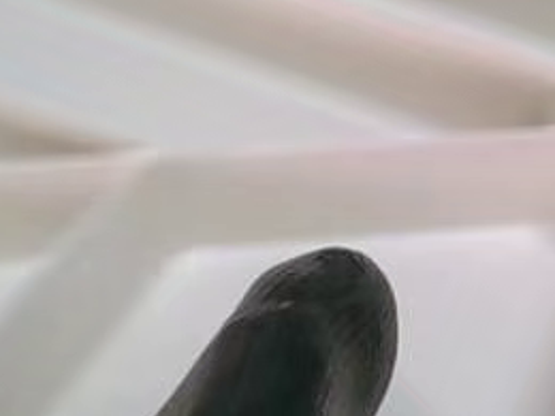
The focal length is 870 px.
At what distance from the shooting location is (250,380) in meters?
0.071

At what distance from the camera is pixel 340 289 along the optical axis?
8.8cm

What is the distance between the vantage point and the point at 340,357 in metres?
0.079

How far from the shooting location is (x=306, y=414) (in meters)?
0.069
